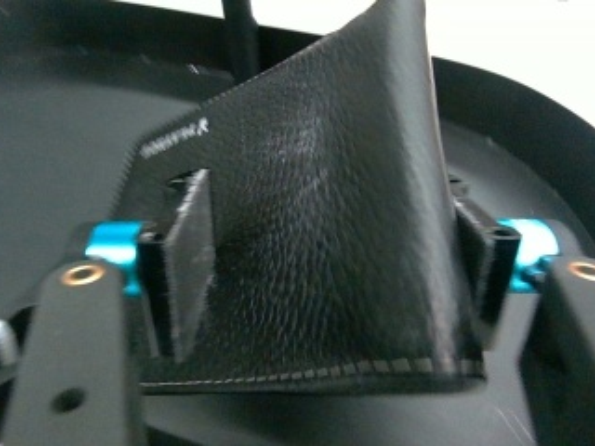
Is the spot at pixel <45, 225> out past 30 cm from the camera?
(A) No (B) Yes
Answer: (A) No
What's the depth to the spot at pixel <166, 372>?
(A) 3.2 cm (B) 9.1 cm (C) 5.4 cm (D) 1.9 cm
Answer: (B) 9.1 cm
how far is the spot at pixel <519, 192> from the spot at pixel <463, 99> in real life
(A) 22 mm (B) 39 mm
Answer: (B) 39 mm
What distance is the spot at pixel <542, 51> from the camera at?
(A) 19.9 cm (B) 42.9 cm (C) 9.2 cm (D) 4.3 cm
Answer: (A) 19.9 cm
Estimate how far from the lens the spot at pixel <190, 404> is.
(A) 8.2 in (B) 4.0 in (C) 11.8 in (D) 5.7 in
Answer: (B) 4.0 in
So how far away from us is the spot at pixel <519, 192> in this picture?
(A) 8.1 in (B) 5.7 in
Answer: (B) 5.7 in
